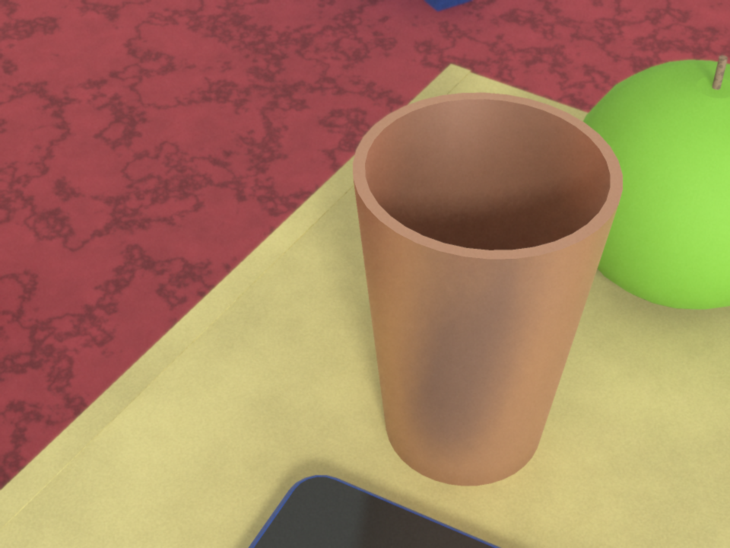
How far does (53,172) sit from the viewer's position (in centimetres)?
224.0

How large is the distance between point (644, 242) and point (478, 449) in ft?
0.27

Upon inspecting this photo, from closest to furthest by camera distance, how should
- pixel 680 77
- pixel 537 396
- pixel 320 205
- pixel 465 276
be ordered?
pixel 465 276 → pixel 537 396 → pixel 680 77 → pixel 320 205

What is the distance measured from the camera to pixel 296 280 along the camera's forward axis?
407mm

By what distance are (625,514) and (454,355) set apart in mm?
77

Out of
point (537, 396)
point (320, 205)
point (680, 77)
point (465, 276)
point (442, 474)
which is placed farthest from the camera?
point (320, 205)

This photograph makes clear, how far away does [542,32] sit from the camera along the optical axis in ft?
8.55

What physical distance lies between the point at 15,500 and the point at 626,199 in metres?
0.19

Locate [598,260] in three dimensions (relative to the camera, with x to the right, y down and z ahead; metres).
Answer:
(0.057, -0.003, 0.300)

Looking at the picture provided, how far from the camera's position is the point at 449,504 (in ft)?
1.12

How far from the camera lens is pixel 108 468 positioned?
0.35 metres

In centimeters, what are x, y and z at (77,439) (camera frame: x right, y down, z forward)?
(-8.3, 4.8, 35.6)

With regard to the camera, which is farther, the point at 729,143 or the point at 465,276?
the point at 729,143

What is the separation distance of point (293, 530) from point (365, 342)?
3.13 inches

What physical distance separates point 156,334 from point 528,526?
64.83 inches

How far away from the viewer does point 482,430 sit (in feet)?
1.07

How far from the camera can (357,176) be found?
296 millimetres

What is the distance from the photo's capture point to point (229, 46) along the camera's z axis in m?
2.56

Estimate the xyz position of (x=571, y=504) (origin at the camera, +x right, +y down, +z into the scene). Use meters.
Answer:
(0.057, 0.064, 0.341)

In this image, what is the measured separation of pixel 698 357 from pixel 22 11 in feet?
8.18

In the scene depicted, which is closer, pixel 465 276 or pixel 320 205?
pixel 465 276

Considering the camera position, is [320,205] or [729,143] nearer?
[729,143]

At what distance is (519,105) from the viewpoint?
31.9 cm
